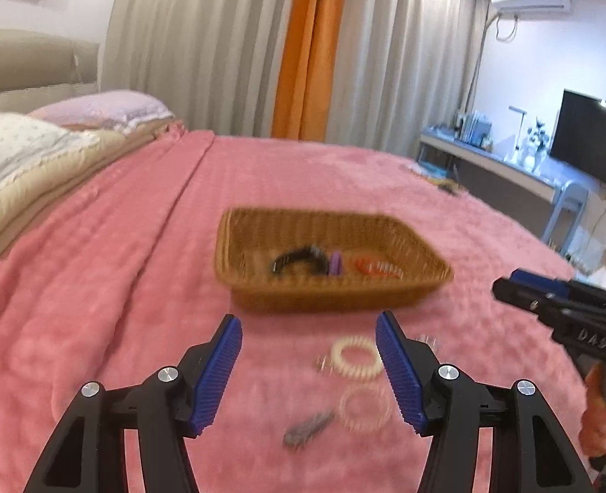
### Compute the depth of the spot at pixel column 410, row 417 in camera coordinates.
68 mm

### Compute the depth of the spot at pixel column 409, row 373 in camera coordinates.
76 mm

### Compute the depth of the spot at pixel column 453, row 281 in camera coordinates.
410 mm

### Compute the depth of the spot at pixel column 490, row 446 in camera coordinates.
165 mm

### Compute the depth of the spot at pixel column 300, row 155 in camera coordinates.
1100 mm

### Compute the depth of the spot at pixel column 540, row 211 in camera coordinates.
1211 mm

